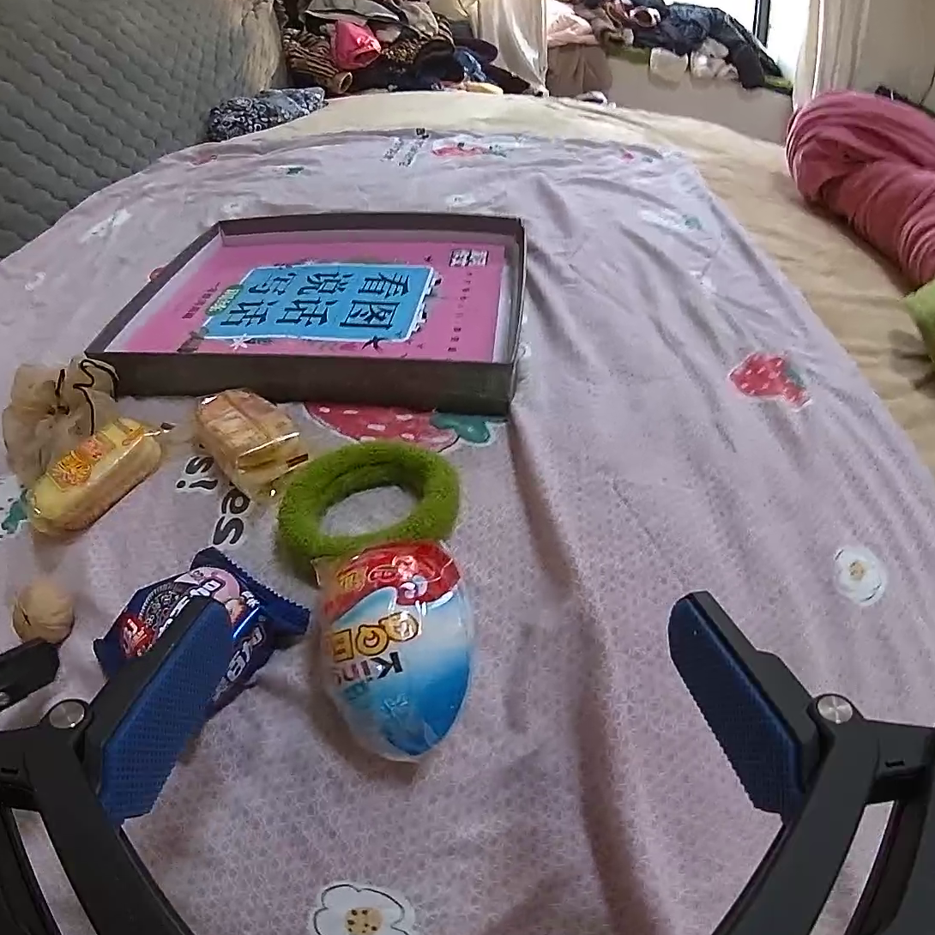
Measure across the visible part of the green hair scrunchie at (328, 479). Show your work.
True span: about 7.8 cm
Edge pixels: (278, 516), (458, 479)
Span in pixels = sqrt((458 - 278)^2 + (516 - 479)^2) = 184 px
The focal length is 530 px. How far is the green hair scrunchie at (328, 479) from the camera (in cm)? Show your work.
Depth = focal length * true span / span in pixels = 530 * 7.8 / 184 = 22.5 cm
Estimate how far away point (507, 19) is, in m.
1.794
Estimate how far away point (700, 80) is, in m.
2.015
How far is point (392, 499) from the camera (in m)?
0.241
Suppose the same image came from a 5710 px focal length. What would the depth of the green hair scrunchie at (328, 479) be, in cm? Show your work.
Depth = focal length * true span / span in pixels = 5710 * 7.8 / 184 = 242.1 cm
